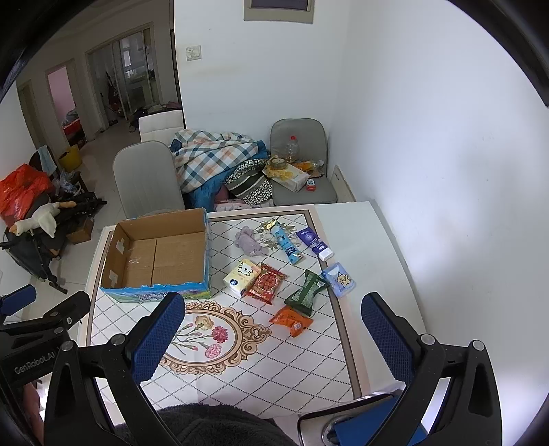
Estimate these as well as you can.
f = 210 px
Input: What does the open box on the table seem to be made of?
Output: Cardboard
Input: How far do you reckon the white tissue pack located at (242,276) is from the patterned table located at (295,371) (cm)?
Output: Looks like 29.3 cm.
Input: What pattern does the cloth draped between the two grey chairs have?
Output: A plaid check pattern
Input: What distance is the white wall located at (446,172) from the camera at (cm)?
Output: Roughly 43.3 cm from the viewpoint.
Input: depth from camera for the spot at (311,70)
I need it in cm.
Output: Its depth is about 97.4 cm.
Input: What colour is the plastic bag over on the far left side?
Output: The plastic bag is red.
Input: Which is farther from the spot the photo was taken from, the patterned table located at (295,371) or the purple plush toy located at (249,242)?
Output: The more distant is the purple plush toy.
